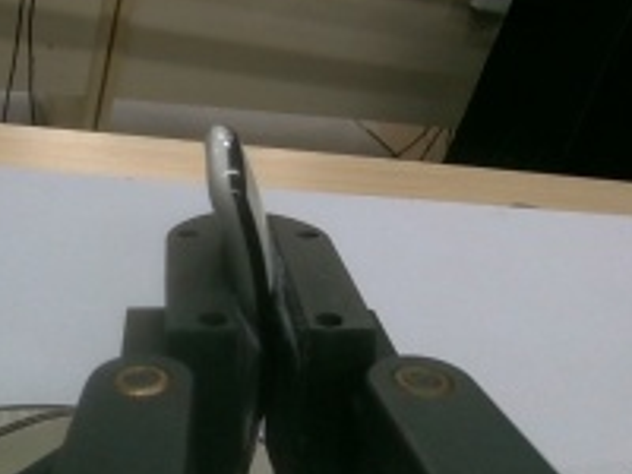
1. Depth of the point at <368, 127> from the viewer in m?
1.80 m
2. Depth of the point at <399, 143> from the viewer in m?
1.87 m
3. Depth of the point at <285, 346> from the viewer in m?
0.08 m
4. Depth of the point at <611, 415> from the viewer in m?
0.35 m
